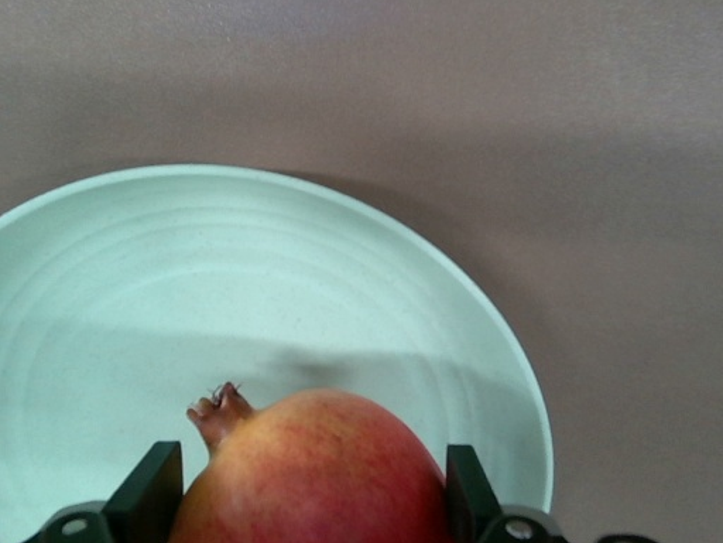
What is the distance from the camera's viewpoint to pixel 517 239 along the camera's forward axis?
18.6 centimetres

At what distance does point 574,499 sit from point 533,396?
0.07m

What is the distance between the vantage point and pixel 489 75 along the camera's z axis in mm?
170

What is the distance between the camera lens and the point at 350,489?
12.3cm

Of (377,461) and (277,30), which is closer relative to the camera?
(377,461)

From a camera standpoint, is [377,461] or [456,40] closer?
[377,461]

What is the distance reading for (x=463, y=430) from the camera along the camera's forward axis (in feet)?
0.65

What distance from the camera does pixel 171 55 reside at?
0.550 feet

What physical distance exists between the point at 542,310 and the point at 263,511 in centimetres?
12.0

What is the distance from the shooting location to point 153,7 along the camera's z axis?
163 mm

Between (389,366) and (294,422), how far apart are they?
0.06m

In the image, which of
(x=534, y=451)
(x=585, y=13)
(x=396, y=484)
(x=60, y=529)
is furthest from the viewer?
(x=534, y=451)

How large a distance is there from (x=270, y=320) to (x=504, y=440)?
0.302 feet

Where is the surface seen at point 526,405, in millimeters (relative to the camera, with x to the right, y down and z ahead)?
(54, 44, 182)

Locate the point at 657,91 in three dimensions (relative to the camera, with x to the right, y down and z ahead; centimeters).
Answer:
(9.3, -5.7, 17.1)

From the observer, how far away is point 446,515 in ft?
0.46

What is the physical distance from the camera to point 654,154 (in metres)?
0.18

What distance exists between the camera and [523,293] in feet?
0.63

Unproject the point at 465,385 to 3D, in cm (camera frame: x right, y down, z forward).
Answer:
(3.6, 3.9, 19.0)

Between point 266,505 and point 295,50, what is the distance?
12.9 cm

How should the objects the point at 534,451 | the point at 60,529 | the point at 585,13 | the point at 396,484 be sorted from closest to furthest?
the point at 60,529 < the point at 396,484 < the point at 585,13 < the point at 534,451

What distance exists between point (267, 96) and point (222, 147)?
2.2 centimetres

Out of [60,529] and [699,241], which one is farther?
[699,241]
